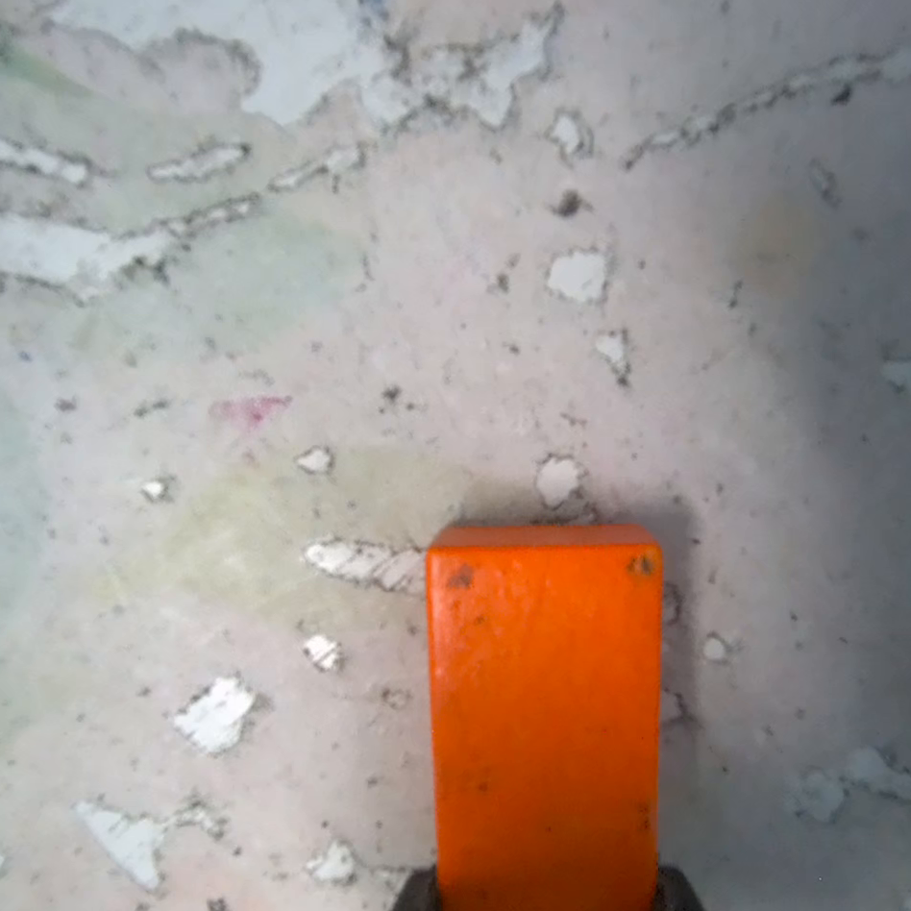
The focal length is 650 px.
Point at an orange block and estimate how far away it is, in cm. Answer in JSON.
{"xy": [544, 600], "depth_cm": 7.6}
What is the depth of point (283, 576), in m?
0.091
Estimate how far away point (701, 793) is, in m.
0.098
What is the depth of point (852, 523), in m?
0.092
